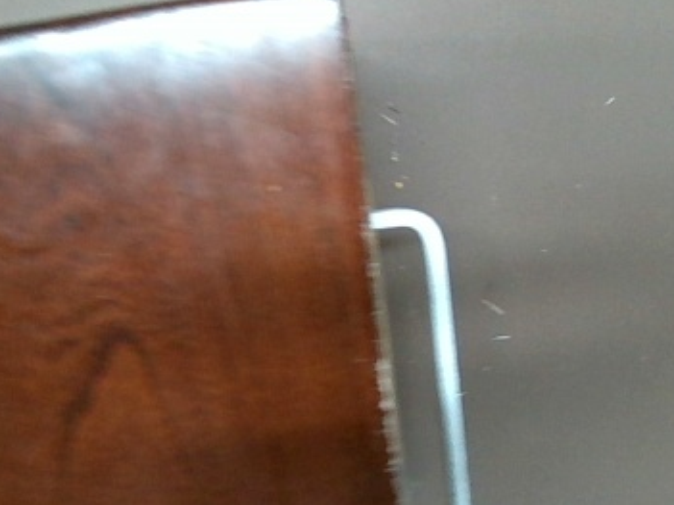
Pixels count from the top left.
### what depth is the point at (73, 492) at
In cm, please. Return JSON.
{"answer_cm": 29.0}

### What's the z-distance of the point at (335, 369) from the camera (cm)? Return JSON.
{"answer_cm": 28.7}

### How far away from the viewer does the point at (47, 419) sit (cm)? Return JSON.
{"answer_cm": 28.4}

